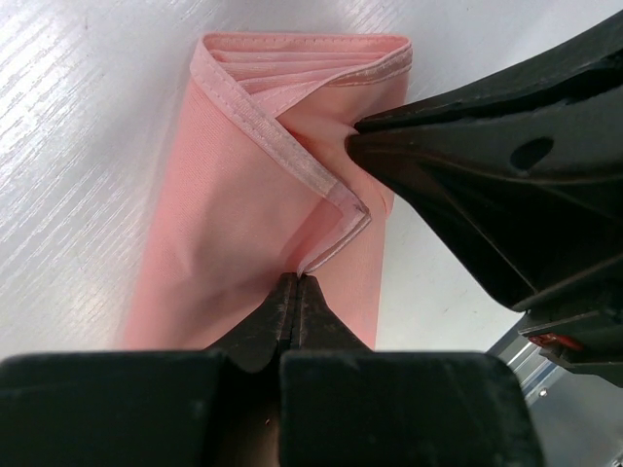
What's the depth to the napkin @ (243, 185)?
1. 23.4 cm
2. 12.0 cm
2
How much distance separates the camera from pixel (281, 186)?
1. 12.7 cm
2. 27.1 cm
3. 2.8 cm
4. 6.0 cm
1
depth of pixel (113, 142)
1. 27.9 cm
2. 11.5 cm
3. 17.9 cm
2
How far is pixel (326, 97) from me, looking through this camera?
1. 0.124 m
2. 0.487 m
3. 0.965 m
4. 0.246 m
1
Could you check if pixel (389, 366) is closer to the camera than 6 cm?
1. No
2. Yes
2
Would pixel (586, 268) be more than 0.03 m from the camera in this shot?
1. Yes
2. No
1
